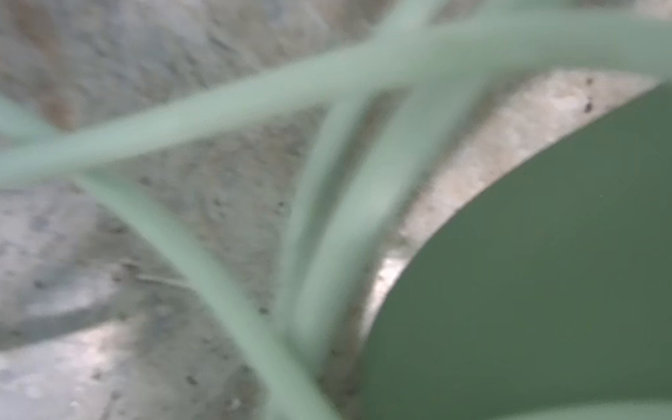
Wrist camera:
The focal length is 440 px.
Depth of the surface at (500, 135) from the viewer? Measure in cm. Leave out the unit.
8.7

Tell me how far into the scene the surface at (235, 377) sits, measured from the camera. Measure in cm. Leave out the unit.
9.0

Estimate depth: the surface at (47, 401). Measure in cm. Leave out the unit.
8.4

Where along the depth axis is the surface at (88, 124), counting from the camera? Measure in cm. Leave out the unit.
7.2

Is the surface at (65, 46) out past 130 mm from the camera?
No

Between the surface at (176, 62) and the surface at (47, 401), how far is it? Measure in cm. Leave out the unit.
6.4

